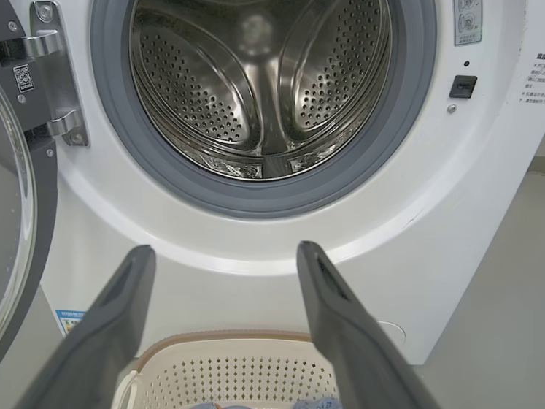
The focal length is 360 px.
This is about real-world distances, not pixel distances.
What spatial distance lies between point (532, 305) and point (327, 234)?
0.54m

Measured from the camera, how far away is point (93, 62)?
31.0cm

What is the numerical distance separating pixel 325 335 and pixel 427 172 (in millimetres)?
362

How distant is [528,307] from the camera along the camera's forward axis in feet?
2.41

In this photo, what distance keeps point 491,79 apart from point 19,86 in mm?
413

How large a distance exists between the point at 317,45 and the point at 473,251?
412 millimetres

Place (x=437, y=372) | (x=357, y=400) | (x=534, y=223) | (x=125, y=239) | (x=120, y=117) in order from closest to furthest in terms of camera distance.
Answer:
(x=357, y=400), (x=120, y=117), (x=125, y=239), (x=437, y=372), (x=534, y=223)

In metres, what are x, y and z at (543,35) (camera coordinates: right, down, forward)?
(0.229, -0.143, 0.316)

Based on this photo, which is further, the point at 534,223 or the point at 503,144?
the point at 534,223

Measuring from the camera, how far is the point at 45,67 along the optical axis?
0.29 m

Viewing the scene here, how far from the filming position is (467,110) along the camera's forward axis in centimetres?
36.9

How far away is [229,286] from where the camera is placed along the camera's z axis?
47.6 cm

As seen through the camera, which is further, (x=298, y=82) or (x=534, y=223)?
(x=534, y=223)

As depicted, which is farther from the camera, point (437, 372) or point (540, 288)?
point (540, 288)

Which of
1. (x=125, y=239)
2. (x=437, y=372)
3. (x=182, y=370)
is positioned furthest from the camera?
(x=437, y=372)

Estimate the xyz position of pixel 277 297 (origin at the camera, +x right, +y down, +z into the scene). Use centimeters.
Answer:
(0.6, 12.4, 49.3)

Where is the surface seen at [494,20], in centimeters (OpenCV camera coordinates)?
(19.2, -16.0, 32.1)

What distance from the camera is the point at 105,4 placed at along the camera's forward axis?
0.28 metres

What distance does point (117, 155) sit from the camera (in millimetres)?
370

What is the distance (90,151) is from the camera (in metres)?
0.36

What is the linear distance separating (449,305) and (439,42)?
1.145 ft

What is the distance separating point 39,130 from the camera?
300 millimetres

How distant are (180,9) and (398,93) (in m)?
0.39
